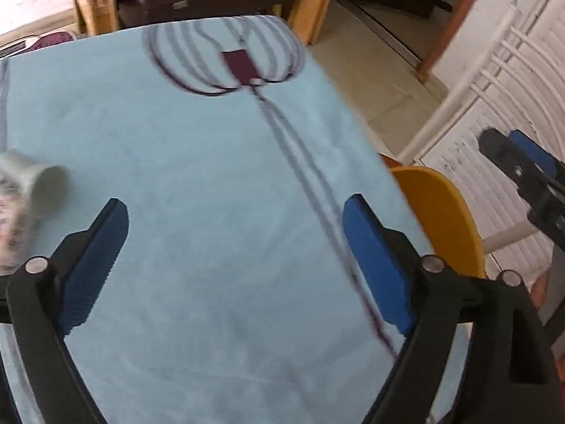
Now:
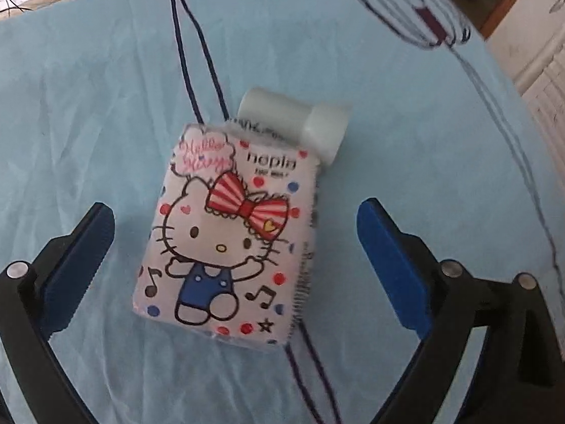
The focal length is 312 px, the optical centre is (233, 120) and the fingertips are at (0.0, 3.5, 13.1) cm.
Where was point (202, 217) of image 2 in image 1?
out of view
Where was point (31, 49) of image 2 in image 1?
out of view
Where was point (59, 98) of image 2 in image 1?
out of view
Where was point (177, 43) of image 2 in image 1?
out of view
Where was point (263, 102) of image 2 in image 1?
[9, 160]
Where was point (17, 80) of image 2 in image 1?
out of view
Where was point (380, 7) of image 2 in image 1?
[174, 60]
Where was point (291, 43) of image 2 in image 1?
[63, 109]
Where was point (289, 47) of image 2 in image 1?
[59, 113]
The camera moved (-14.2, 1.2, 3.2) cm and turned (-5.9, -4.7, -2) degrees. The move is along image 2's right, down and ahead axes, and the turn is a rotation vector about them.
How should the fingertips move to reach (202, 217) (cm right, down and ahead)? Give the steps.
In image 1: out of view, so can't triangulate
Depth ≈ 10.3 cm
Right of the camera = (x − centre x) × depth / focal length = (202 − 233) × 10.3 / 312 = -1.0 cm
Down from the camera = (y − centre y) × depth / focal length = (217 − 120) × 10.3 / 312 = 3.2 cm
From the fingertips = (right, down, depth) − fingertips = (-1.0, 3.2, 10.3) − (0.0, 3.5, 13.1) = (-1.0, -0.3, -2.8) cm
Between the fingers? maybe
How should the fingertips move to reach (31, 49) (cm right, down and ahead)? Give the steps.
In image 1: out of view, so can't triangulate
Depth ≈ 16.0 cm
Right of the camera ≈ -12.5 cm
Down from the camera ≈ -4.4 cm
From the fingertips = (right, down, depth) − fingertips = (-12.5, -4.4, 16.0) − (0.0, 3.5, 13.1) = (-12.5, -7.9, 2.9) cm
Between the fingers? no
